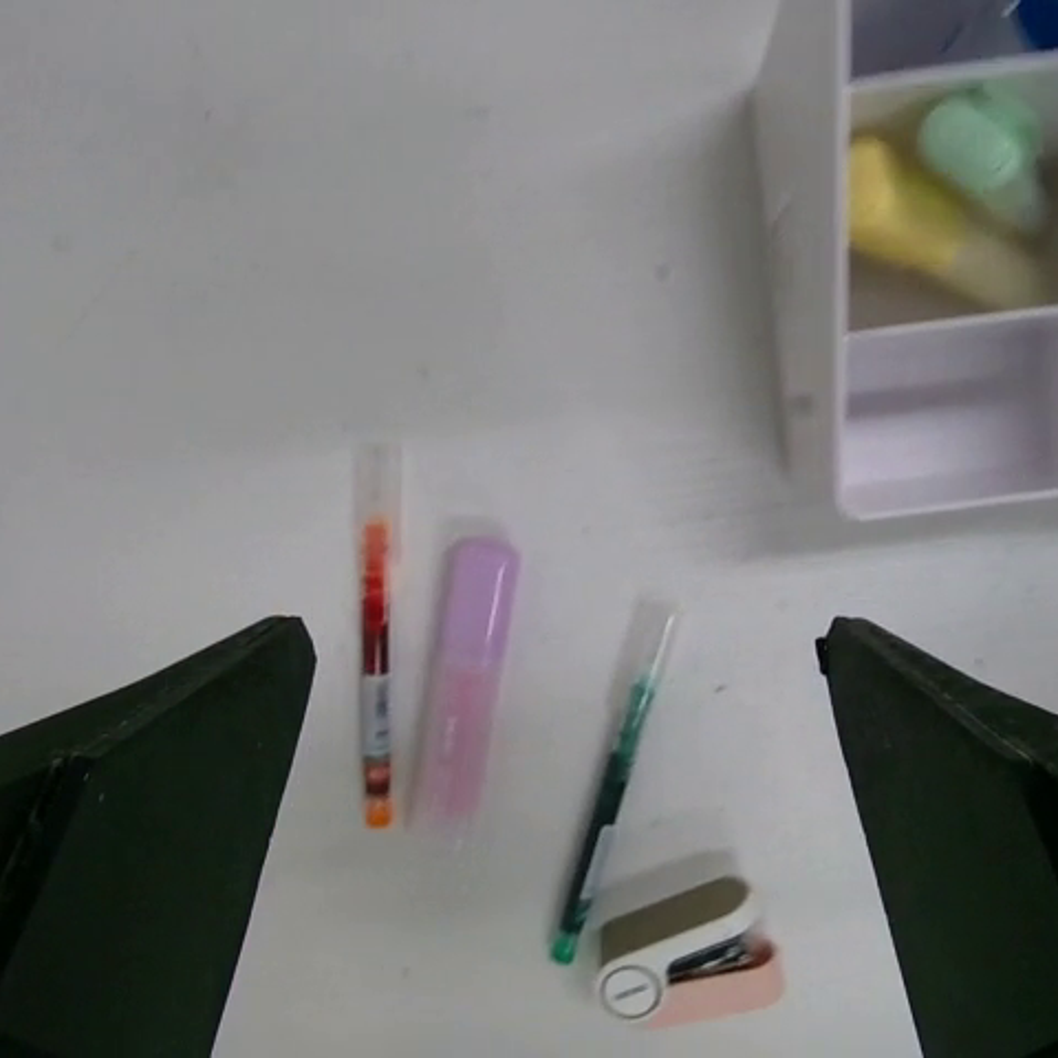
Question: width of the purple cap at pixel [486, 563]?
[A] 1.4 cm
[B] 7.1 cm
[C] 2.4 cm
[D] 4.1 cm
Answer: C

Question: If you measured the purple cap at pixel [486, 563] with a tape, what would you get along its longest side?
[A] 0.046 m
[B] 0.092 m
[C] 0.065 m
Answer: A

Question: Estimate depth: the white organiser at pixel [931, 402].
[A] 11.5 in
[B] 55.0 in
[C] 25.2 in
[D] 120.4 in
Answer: A

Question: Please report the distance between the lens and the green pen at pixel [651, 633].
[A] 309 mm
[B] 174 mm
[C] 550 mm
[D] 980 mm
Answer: A

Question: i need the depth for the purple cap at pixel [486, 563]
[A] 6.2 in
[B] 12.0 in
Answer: B

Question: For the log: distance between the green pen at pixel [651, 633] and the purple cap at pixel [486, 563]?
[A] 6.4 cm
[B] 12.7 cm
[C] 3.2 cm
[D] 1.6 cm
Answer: A

